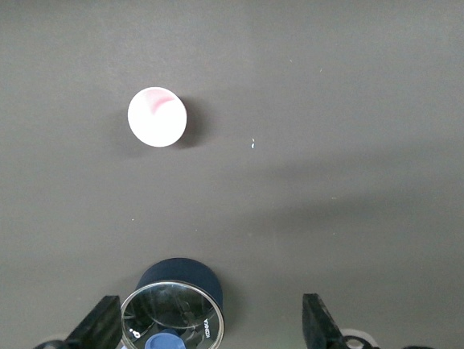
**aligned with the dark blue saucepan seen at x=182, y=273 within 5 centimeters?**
No.

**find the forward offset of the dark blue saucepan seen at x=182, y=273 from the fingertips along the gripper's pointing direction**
33.6 centimeters.

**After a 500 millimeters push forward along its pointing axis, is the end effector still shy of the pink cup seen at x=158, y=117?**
No.

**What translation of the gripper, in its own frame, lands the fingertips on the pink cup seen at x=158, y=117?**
Left 10.0 centimeters, up 15.3 centimeters, forward 31.3 centimeters.

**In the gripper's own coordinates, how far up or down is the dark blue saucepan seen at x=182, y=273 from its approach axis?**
Down 9.2 centimeters.

